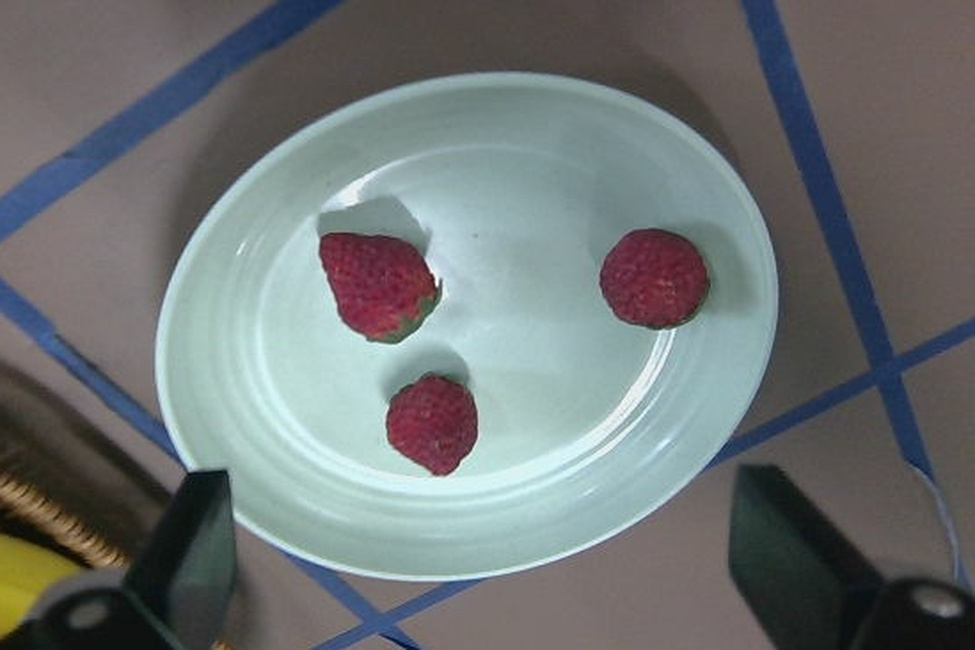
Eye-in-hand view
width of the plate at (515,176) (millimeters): 191
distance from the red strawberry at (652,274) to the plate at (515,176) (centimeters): 5.0
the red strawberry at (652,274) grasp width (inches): 1.2
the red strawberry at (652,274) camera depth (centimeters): 24.7
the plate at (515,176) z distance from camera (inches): 9.7
